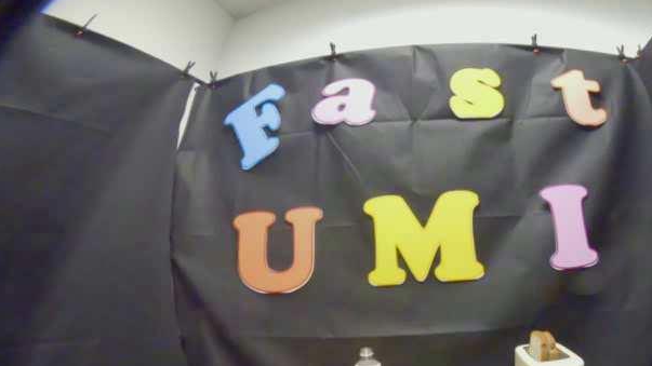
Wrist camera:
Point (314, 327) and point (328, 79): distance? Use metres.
Roughly 0.999 m.

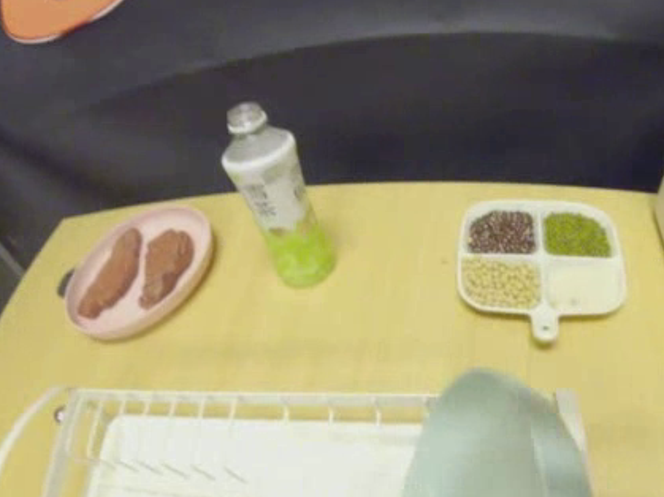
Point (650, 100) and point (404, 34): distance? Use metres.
Roughly 0.305 m.

